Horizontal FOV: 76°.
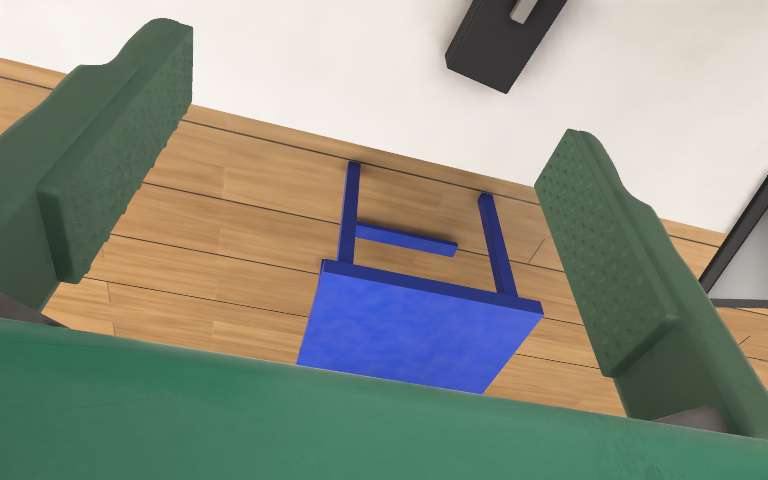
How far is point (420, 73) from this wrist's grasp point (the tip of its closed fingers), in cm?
33.1

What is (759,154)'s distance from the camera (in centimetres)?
50.5

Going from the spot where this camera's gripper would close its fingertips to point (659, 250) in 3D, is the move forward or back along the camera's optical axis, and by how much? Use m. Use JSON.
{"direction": "back", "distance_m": 0.035}

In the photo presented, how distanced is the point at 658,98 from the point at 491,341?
79.8 centimetres

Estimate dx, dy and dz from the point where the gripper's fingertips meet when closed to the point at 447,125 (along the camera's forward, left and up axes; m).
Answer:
(0.344, -0.062, 0.076)

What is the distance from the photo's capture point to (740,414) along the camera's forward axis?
78 mm

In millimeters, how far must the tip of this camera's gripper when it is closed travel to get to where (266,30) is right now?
333

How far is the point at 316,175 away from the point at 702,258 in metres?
1.285

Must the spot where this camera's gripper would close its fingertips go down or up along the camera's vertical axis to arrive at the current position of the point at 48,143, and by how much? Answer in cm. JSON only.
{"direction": "down", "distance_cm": 2.0}

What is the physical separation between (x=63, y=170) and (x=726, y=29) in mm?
513

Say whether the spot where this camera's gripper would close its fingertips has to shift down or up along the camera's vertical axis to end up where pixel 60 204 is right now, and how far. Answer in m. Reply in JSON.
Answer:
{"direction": "down", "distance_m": 0.030}

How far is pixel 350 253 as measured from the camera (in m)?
1.122

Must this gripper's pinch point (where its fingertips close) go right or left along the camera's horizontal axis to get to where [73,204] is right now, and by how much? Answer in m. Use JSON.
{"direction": "left", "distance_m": 0.050}

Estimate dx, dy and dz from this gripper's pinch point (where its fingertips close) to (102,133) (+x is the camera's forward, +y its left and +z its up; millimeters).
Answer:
(-56, 49, -17)

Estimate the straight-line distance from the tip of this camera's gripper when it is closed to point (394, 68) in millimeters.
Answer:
328

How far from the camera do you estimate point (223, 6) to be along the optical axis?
0.412 metres

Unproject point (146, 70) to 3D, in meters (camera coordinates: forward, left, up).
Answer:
(0.105, 0.050, 0.036)

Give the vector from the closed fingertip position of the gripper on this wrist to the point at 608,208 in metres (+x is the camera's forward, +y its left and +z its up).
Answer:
(-0.025, -0.053, -0.028)

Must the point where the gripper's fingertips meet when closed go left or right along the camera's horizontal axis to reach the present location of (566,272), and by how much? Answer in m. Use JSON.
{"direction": "right", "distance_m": 0.048}

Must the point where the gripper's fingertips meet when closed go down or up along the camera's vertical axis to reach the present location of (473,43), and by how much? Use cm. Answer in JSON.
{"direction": "up", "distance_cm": 12.4}
